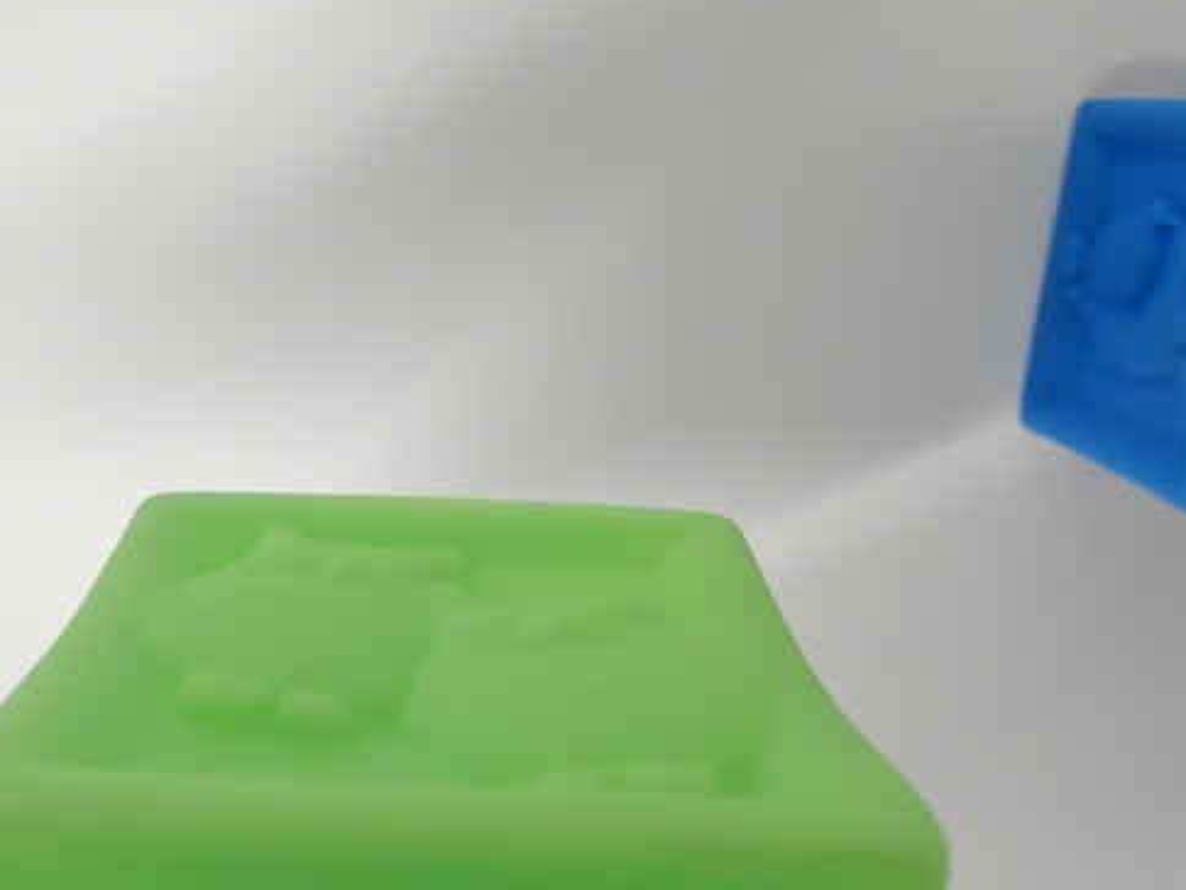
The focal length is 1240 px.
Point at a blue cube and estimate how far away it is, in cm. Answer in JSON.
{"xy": [1128, 304], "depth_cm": 18.5}
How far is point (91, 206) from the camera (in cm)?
20.1
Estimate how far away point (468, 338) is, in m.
0.207
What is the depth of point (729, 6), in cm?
19.3
